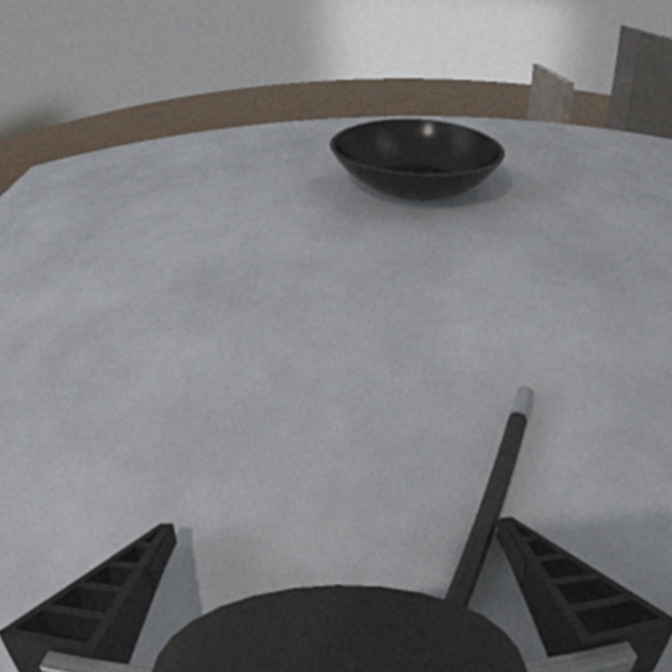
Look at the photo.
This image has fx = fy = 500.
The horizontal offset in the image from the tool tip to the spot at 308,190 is 1.7 centimetres to the left.
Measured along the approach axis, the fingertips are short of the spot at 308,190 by 21.9 centimetres.
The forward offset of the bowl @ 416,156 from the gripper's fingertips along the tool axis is 24.8 centimetres.
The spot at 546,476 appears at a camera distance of 16.0 centimetres.
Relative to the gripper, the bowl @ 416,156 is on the right.
